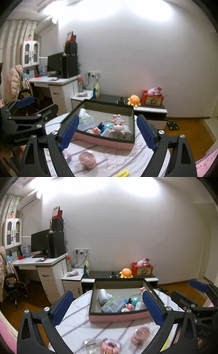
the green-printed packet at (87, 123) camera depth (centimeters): 31
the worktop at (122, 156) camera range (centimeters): 21
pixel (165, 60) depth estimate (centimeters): 105
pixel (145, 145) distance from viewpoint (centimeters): 25
